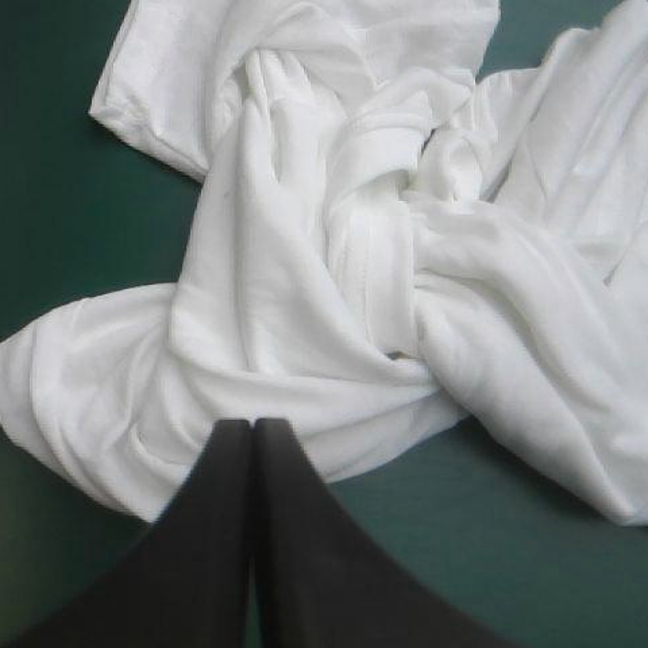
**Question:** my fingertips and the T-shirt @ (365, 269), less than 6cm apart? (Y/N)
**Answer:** N.

